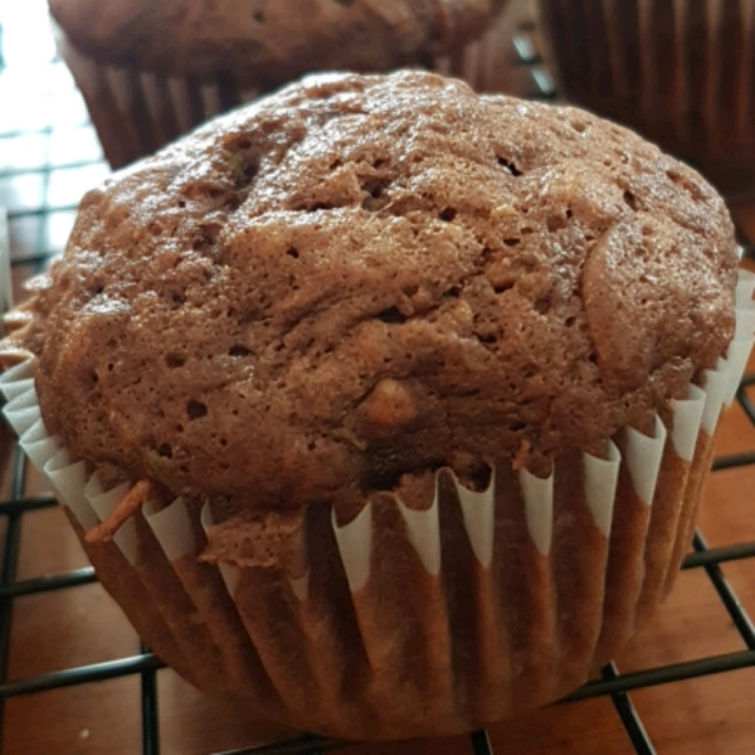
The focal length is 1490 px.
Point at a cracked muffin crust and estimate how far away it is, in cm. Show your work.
Location: (378, 295)
Edge pixels: (15, 340), (735, 244)
Size in the image = sqrt((735 - 15)^2 + (340 - 244)^2) = 726 px
Physical size: about 7.0 cm
Depth = focal length * physical size / size in the image = 1490 * 7.0 / 726 = 14.4 cm
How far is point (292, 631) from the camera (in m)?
0.148
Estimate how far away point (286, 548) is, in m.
0.139
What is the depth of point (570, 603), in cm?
15.2
